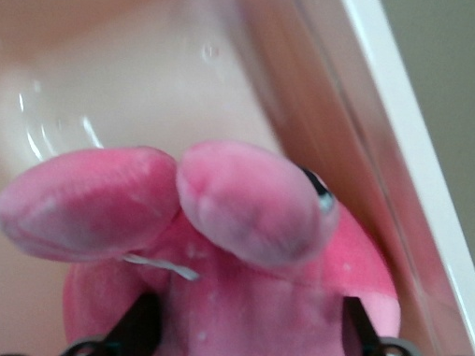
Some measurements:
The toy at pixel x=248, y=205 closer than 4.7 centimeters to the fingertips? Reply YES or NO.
NO.

